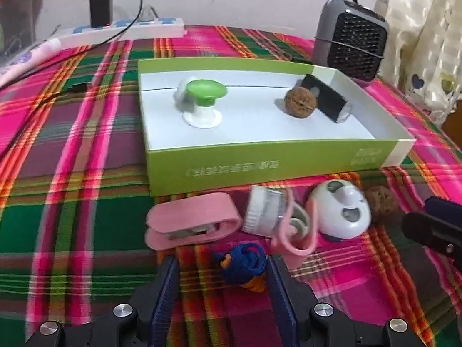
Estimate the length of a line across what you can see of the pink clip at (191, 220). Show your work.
Actual span ≈ 2.6 cm
Edges: (187, 197), (196, 244)
Apparent span = √((196 − 187)² + (244 − 197)²) = 48 px
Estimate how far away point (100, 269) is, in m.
0.12
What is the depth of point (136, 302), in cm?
8.1
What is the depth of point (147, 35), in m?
0.36
